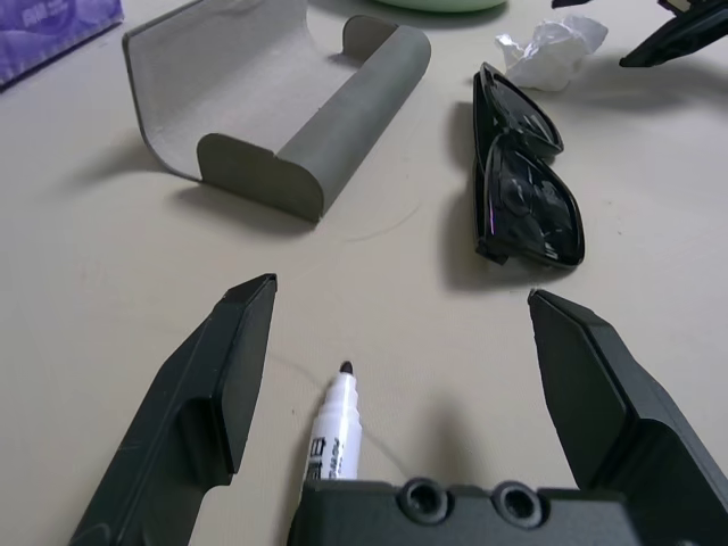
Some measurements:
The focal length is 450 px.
Please report the distance between the lens and point [611, 420].
Answer:
83 millimeters.
Please report the distance between the lens and the marker at [334, 423].
Answer:
128 millimeters.
Please report the distance between the lens and point [427, 371].
Answer:
154 millimeters.
Please report the distance between the lens and point [298, 190].
Answer:
181 millimeters.
Please report the distance between the lens and point [229, 273].
Answer:
172 millimeters.
